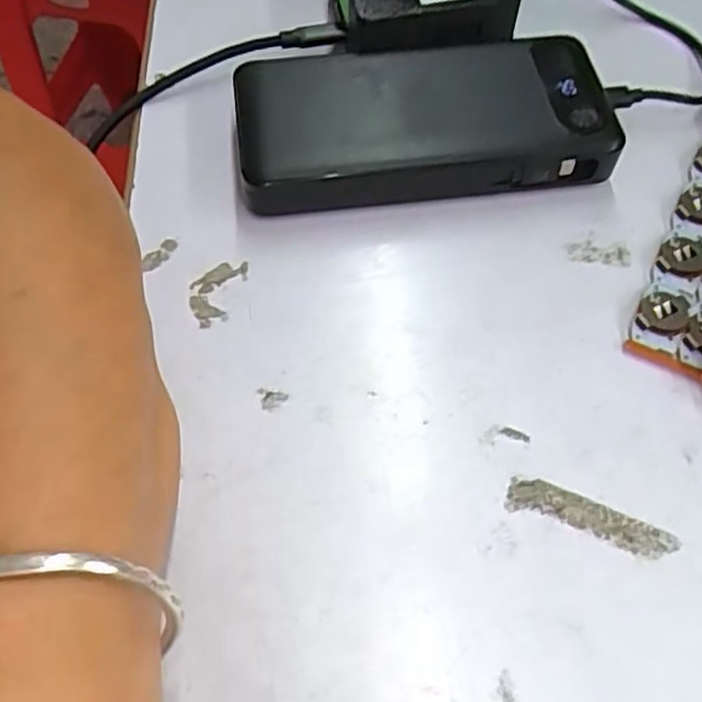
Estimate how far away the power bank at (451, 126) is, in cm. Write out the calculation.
Edges: (237, 145), (614, 111)
True span ~ 16.8 cm
Span in pixels = sqrt((614 - 237)**2 + (145 - 111)**2) = 379 px
Focal length ~ 690 px
Depth = focal length * true span / span in pixels = 690 * 16.8 / 379 = 30.6 cm
